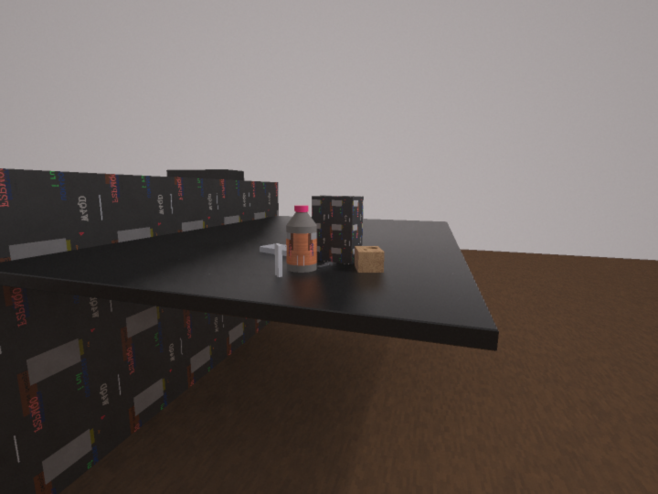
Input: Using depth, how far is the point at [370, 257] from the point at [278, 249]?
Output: 19.7 centimeters.
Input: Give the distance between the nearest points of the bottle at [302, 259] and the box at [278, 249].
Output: 3.6 centimeters.
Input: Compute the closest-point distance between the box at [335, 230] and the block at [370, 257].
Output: 0.7 centimeters.
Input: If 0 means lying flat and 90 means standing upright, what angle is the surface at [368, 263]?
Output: 90 degrees.
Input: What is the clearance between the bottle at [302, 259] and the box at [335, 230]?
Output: 5.8 centimeters.
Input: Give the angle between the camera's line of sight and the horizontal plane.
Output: 10 degrees.
